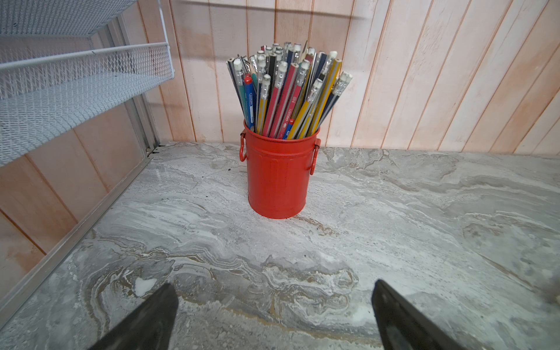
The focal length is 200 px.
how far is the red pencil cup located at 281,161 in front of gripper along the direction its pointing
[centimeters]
14.6

